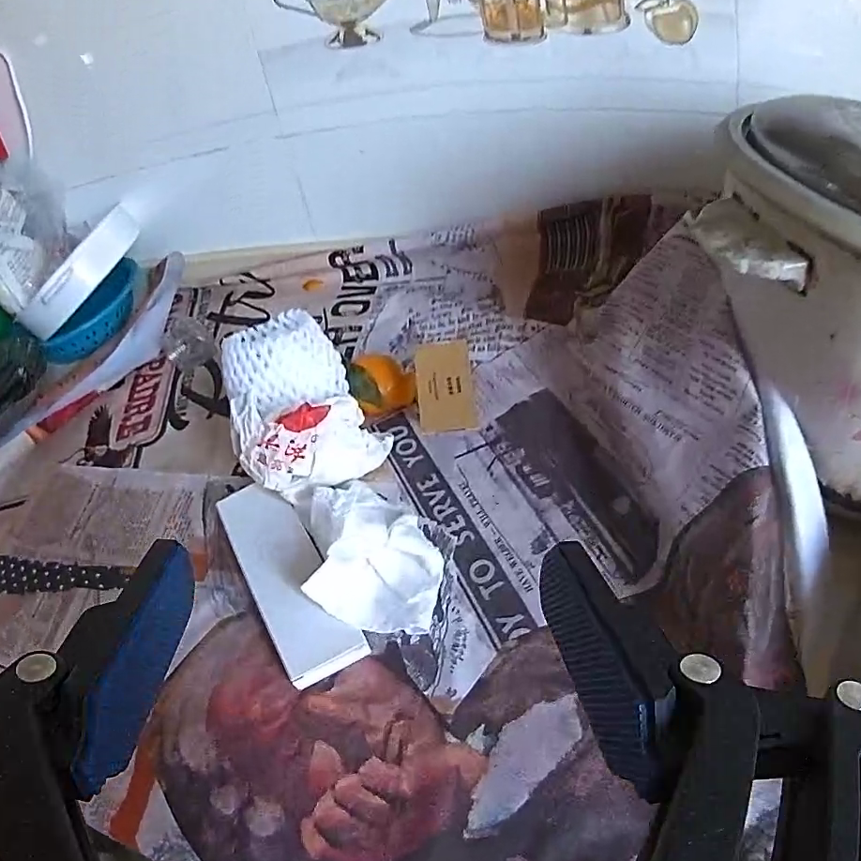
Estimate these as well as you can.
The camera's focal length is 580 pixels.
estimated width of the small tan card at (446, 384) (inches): 1.6
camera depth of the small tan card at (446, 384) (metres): 0.391
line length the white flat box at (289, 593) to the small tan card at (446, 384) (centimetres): 17.3
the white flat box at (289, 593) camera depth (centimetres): 33.5
